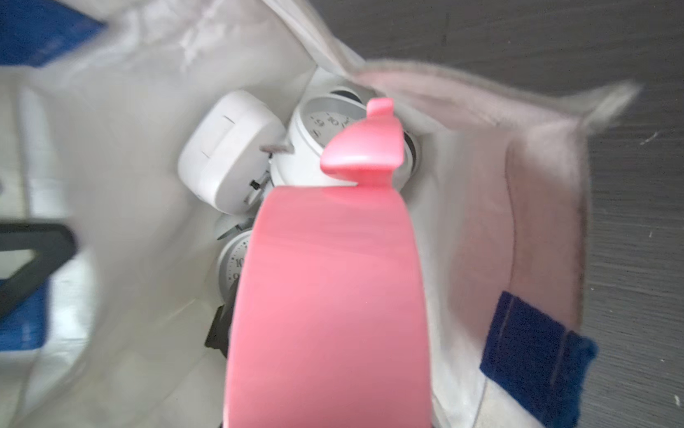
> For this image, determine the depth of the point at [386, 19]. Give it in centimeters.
34.2 cm
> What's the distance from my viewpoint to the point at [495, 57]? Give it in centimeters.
28.0 cm
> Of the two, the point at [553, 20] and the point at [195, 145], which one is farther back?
the point at [553, 20]
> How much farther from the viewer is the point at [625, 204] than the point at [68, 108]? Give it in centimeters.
9.3 cm
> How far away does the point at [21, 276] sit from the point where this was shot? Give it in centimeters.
13.4 cm
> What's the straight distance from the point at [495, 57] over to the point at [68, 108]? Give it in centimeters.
32.9 cm
